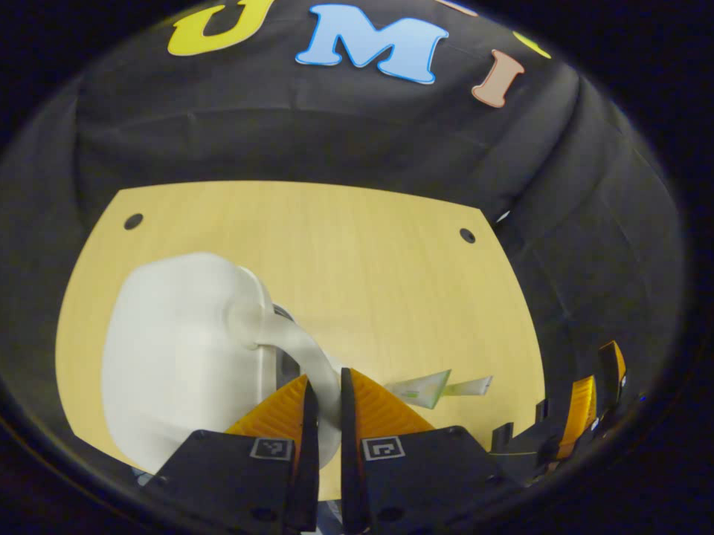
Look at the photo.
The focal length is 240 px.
The wooden table @ x=360, y=260 is how far from the camera? Measure in millimetres.
roughly 524 millimetres
From the camera's point of view, which is nearer: point x=390, y=441 or point x=278, y=221?
point x=390, y=441
Between point x=198, y=185 and point x=392, y=354, what's closest to the camera?
point x=392, y=354
